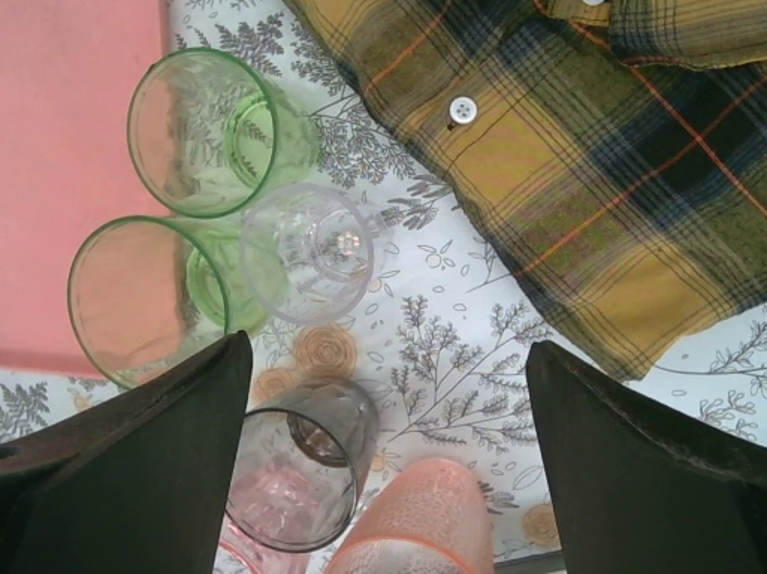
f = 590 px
In the image, the sideways direction toward the plaid cloth located at 663,159 for the gripper is right.
From the jaws, the salmon-pink tray located at 41,30 is off to the left as seen in the photo.
Vertical direction of the plaid cloth located at 663,159 from the salmon-pink tray located at 41,30 in the frame: down
